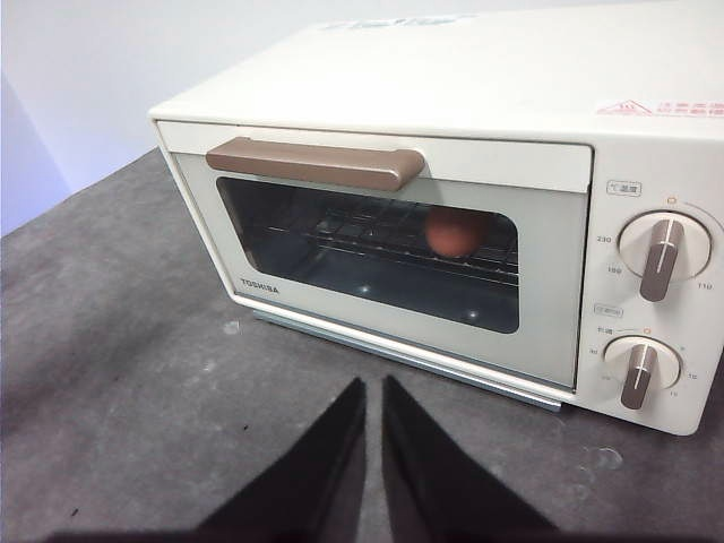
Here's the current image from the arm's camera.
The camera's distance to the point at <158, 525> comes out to 330 mm.
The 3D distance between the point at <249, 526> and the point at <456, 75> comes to 283 mm.
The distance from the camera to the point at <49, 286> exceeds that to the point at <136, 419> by 186 mm.
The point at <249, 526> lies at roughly 67 mm from the camera.
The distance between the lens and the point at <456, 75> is 299 mm.
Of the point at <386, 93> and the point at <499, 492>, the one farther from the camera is the point at <386, 93>.
